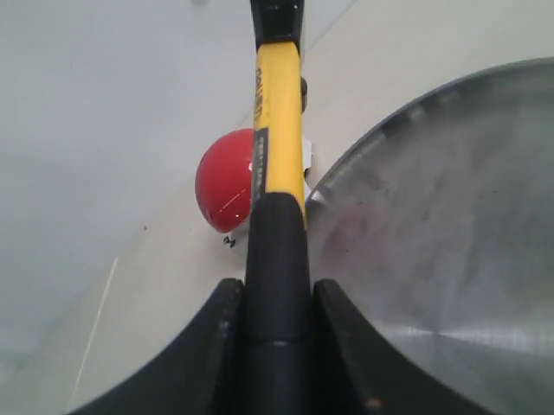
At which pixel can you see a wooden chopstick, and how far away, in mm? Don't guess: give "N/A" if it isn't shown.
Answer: N/A
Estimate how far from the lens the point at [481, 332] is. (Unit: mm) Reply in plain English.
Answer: The depth is 179 mm.
